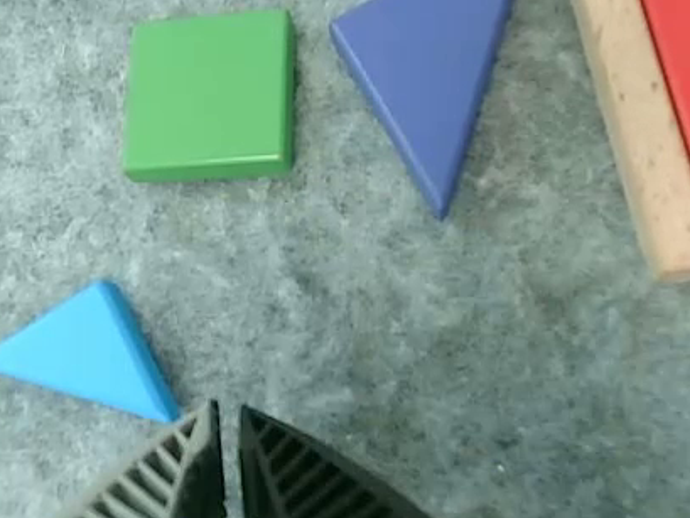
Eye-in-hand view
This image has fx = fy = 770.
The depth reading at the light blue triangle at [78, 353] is 15.8cm.
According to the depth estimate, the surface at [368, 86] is 16.3cm from the camera.
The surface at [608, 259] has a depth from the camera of 15.2cm.
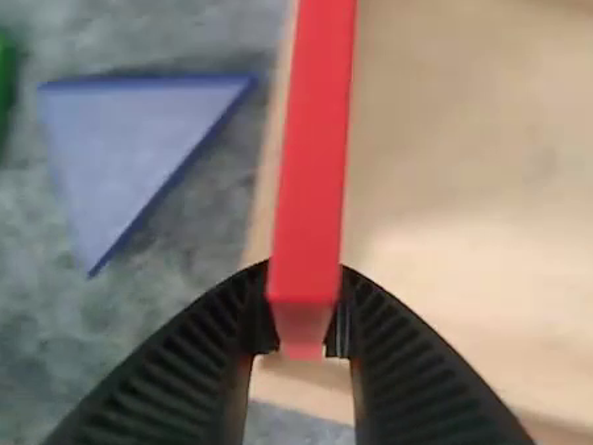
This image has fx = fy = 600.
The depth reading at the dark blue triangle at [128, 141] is 13.8cm.
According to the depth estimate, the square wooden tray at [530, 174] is 13.3cm from the camera.
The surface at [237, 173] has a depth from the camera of 14.6cm.
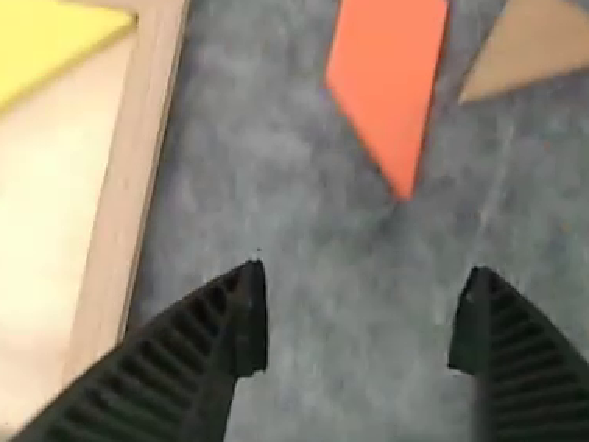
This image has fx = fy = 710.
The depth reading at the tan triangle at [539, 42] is 17.5cm.
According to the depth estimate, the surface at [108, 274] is 16.3cm from the camera.
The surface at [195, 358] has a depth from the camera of 10.3cm.
